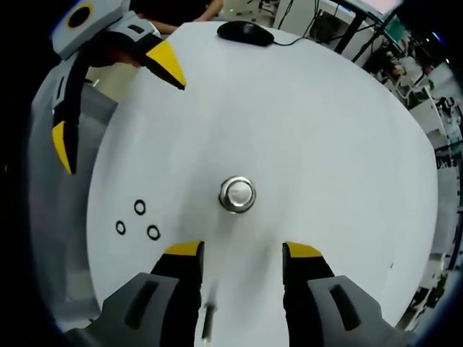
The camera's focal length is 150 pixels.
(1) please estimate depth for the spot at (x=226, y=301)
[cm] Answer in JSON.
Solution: {"result_cm": 14.4}
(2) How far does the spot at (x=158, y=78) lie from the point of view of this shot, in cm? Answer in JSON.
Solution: {"result_cm": 18.7}
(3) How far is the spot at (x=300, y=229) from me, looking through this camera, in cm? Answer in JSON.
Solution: {"result_cm": 16.1}
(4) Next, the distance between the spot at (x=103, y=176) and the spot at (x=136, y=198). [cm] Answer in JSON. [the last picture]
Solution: {"result_cm": 7.5}
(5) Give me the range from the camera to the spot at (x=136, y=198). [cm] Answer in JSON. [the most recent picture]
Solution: {"result_cm": 15.9}
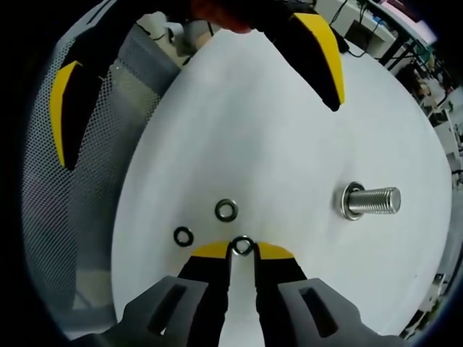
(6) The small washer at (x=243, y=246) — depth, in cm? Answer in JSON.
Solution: {"result_cm": 12.3}
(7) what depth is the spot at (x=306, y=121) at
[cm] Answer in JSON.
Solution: {"result_cm": 13.9}
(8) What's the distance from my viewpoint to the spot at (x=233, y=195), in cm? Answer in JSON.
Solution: {"result_cm": 13.0}
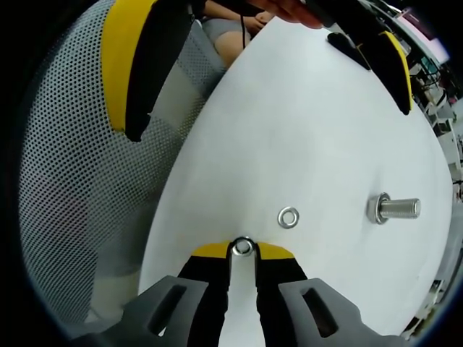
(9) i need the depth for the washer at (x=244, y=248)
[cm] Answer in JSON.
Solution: {"result_cm": 12.4}
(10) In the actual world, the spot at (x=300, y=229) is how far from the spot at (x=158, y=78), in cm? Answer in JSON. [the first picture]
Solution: {"result_cm": 29.9}
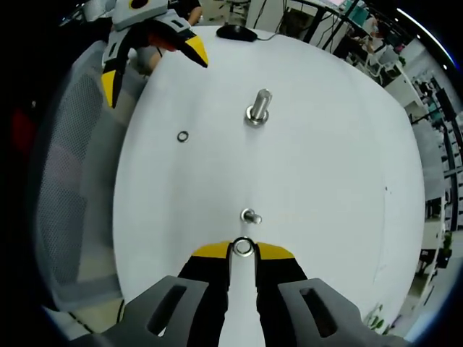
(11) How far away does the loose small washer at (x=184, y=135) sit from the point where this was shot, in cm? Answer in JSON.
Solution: {"result_cm": 22.1}
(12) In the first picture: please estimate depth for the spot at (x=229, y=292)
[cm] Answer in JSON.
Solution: {"result_cm": 14.6}
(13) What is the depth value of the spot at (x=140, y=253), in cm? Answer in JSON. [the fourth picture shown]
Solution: {"result_cm": 18.1}
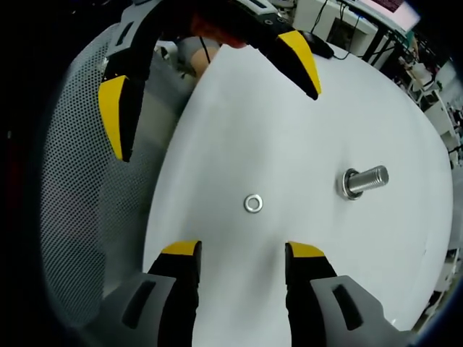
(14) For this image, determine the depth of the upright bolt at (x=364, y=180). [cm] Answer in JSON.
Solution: {"result_cm": 11.0}
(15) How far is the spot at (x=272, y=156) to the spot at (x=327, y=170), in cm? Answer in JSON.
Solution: {"result_cm": 7.0}
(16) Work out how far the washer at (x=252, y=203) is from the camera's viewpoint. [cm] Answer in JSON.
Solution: {"result_cm": 15.7}
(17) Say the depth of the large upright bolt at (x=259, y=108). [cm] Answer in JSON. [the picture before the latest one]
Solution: {"result_cm": 19.5}
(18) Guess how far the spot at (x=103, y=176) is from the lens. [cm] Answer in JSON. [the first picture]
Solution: {"result_cm": 16.1}
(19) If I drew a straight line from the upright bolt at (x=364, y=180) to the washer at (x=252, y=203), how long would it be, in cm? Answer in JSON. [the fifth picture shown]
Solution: {"result_cm": 11.9}
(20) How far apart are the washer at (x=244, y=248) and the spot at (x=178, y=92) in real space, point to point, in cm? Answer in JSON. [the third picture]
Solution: {"result_cm": 16.7}
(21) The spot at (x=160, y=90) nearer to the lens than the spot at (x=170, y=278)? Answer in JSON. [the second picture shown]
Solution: {"result": false}
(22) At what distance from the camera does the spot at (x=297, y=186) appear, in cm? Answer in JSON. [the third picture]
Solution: {"result_cm": 13.1}
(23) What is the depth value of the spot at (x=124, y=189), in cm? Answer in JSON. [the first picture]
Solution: {"result_cm": 16.0}
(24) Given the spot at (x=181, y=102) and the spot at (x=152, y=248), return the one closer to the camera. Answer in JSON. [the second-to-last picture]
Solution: {"result": "spot at (x=152, y=248)"}
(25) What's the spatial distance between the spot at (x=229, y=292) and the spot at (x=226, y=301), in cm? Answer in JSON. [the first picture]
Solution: {"result_cm": 1.6}
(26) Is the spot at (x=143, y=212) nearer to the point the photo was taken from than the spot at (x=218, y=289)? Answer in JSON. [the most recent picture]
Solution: {"result": false}
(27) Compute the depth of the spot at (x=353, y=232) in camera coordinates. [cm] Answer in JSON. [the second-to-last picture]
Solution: {"result_cm": 22.0}
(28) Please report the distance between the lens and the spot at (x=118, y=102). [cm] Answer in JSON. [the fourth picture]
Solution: {"result_cm": 20.3}
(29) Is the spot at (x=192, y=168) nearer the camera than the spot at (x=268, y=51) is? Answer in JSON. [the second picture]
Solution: {"result": true}
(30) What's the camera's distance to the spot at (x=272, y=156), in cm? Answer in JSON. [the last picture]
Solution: {"result_cm": 16.7}
